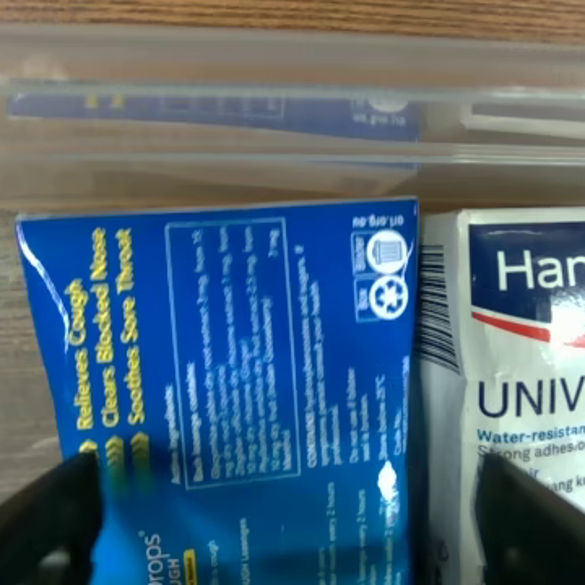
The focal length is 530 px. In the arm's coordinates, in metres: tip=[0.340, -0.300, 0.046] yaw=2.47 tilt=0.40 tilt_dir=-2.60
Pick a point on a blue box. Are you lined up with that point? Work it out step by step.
Blue box: pixel (228, 379)
Spot straight below the gripper: (277, 454)
Offset right in the image ≈ -0.010 m
Offset up in the image ≈ 0.015 m
Image right, in the arm's axes = (cos(yaw), sin(yaw)) = (cos(2.47), sin(2.47)) = (-0.783, 0.622)
Image up, in the arm's axes = (-sin(yaw), cos(yaw)) = (-0.622, -0.783)
Move = offset right · image right + offset up · image up = -0.010 · (-0.783, 0.622) + 0.015 · (-0.622, -0.783) = (-0.001, -0.018) m
Target = tip + move = (0.340, -0.300) + (-0.001, -0.018) = (0.339, -0.318) m
Length of the move = √((-0.001)² + (-0.018)²) = 0.018 m
Lined up (within 0.02 m)? 0.018 < 0.02, so yes
